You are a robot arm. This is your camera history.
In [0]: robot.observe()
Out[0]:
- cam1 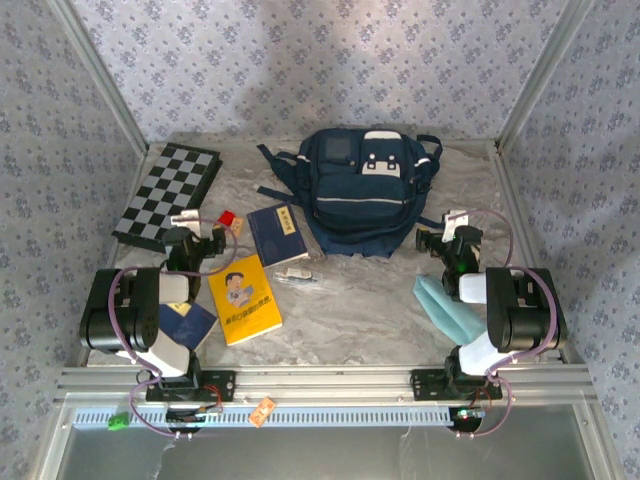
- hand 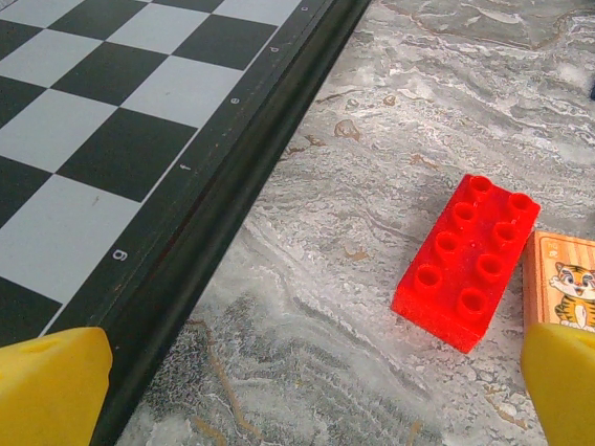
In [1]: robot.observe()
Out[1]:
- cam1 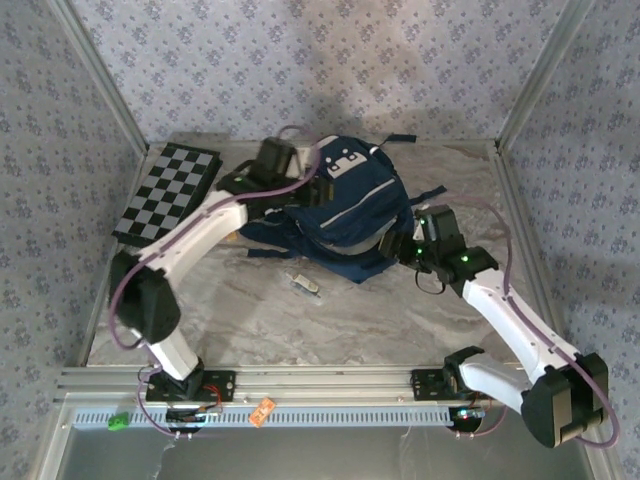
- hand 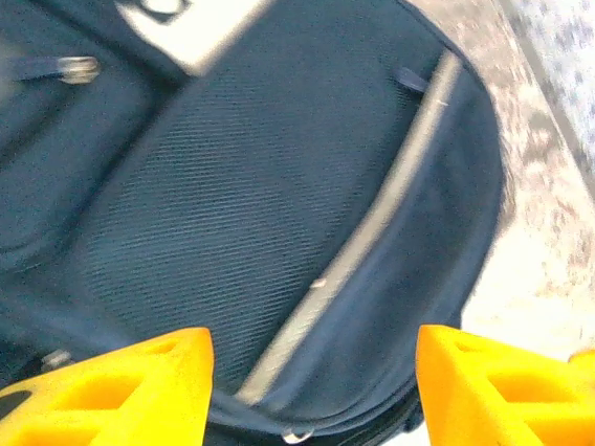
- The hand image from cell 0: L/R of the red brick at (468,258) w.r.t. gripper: right
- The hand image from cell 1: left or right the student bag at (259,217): left
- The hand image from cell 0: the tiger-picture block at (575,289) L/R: right
